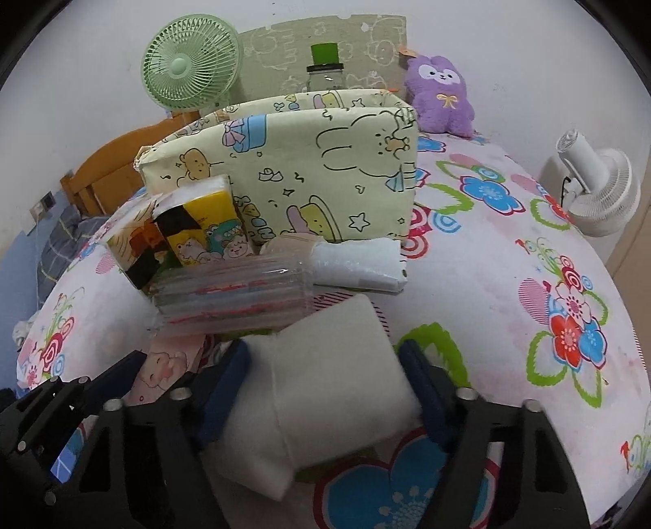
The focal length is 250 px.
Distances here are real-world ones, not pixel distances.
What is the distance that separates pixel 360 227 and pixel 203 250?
3.98 inches

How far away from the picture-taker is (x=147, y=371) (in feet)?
0.372

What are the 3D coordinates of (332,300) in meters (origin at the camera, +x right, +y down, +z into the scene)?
(0.005, 0.013, 0.150)

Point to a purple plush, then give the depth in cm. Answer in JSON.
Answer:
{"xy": [442, 98], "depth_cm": 34.7}

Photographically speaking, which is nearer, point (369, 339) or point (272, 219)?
point (369, 339)

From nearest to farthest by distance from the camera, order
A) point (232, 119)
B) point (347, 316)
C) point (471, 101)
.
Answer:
point (347, 316) → point (232, 119) → point (471, 101)

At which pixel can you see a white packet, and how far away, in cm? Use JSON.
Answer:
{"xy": [362, 265], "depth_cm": 14.5}

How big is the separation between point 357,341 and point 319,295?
5.4 centimetres

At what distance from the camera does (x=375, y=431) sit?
0.081 m

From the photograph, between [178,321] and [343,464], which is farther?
[178,321]

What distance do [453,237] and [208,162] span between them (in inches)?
7.22

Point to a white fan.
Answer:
[594, 195]

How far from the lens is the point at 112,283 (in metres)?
0.192

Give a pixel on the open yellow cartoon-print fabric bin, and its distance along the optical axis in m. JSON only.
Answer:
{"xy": [309, 175], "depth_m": 0.140}

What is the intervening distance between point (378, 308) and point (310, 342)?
5.1cm

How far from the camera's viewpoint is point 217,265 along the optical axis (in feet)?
0.466

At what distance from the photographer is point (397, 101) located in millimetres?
132

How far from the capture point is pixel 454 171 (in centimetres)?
26.0

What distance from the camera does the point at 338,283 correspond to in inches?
5.94

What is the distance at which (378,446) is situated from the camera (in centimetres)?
9.1

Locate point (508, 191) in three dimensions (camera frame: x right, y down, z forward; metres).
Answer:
(0.221, -0.105, 0.226)
